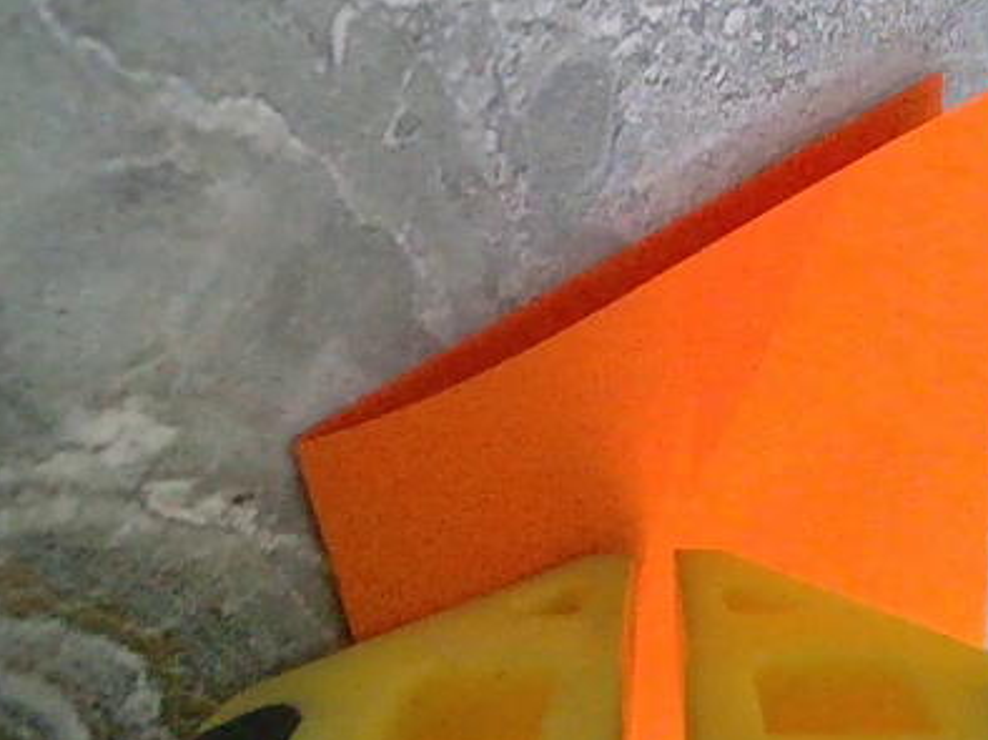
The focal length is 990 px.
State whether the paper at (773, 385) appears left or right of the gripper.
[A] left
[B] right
B
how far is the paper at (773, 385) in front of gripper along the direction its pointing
2.6 cm
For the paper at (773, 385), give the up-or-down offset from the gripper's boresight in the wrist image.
Up: 0.7 cm
